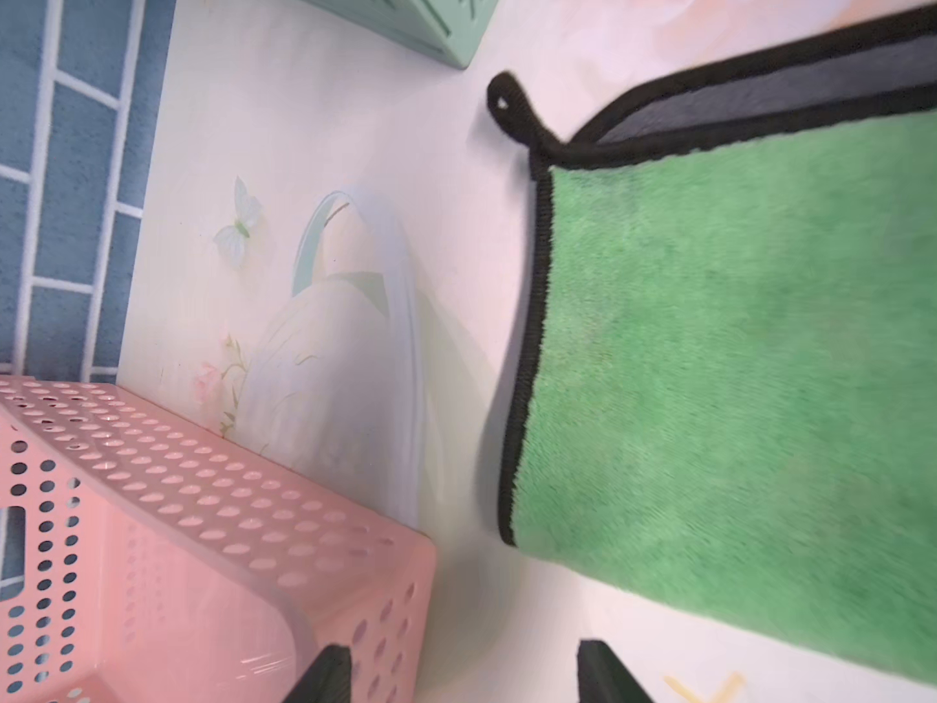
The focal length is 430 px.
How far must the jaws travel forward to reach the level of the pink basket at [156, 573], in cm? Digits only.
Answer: 15.8
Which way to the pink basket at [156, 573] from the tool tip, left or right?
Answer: left
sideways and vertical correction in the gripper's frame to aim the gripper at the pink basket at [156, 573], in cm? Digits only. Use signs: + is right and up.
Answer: (-22.2, -16.1)
